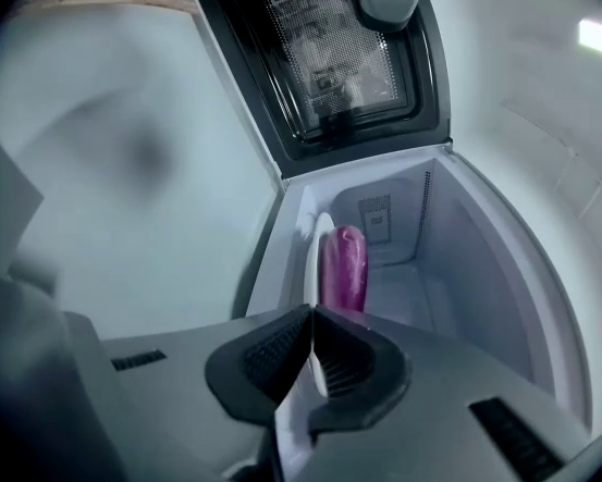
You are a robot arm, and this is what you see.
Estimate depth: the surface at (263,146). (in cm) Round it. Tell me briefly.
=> Around 20 centimeters.
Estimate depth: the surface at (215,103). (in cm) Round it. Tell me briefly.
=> Around 14 centimeters.
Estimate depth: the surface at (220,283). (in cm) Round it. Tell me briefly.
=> Around 14 centimeters.
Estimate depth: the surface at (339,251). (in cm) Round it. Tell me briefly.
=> Around 14 centimeters.
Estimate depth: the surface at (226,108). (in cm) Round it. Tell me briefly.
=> Around 16 centimeters.
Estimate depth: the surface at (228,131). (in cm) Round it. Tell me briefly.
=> Around 16 centimeters.
